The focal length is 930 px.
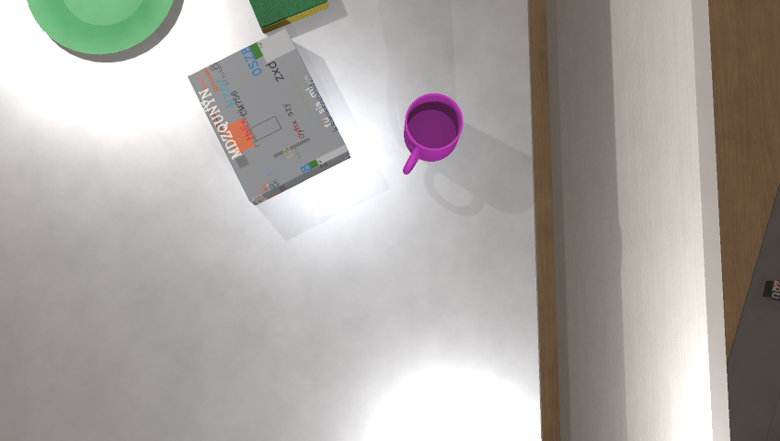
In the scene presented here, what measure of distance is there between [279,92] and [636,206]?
54.7 cm

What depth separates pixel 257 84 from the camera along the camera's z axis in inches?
51.62

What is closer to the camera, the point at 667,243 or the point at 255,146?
the point at 667,243

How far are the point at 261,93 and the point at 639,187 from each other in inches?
22.08

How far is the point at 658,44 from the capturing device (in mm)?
1248

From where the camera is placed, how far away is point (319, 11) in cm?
138.1

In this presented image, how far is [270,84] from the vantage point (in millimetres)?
1311

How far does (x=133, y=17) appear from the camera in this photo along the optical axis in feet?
4.515

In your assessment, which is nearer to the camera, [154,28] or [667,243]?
[667,243]

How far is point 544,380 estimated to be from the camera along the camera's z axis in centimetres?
202.9

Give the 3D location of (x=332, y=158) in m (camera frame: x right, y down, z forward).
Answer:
(-0.080, -0.087, 1.301)

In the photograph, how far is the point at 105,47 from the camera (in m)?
1.362

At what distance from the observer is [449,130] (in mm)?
1363

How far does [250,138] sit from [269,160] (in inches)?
1.64

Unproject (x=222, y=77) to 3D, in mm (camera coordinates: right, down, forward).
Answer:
(-237, -202, 1312)

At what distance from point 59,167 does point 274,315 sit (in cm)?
38.4
